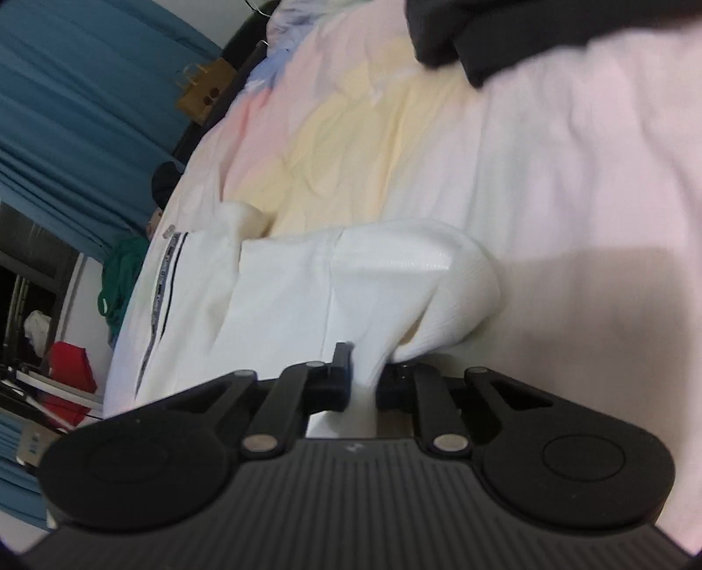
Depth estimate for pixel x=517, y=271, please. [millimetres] 138
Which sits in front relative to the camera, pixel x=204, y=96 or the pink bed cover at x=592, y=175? pink bed cover at x=592, y=175
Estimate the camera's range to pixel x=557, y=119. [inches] 5.7
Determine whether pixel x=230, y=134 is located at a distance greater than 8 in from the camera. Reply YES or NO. YES
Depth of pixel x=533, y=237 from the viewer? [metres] 0.138
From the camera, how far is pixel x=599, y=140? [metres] 0.125
